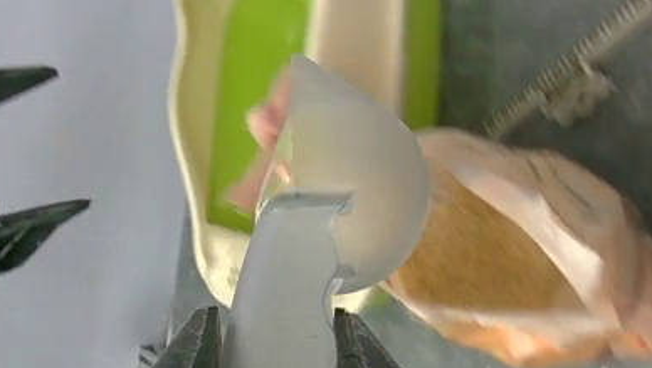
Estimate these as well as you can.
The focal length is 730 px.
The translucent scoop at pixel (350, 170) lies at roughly 19.0 centimetres from the camera.
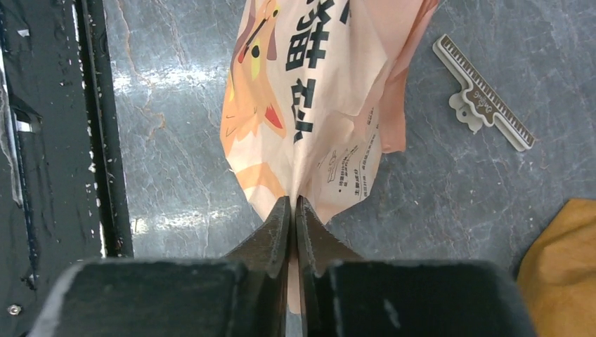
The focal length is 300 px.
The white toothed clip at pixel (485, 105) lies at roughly 29.8 centimetres from the camera.
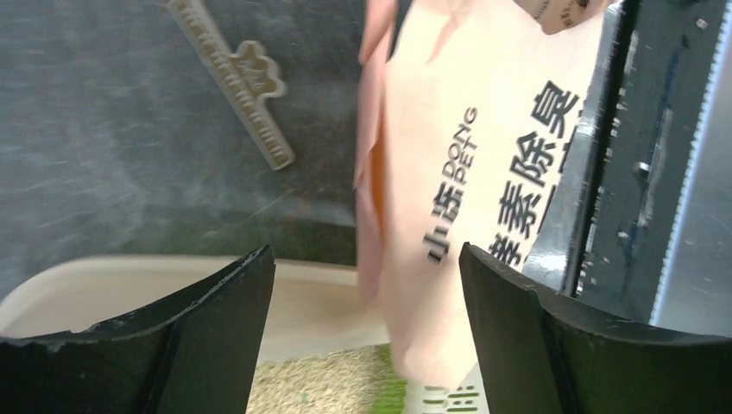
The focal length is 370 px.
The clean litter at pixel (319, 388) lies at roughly 33.9 centimetres from the camera.
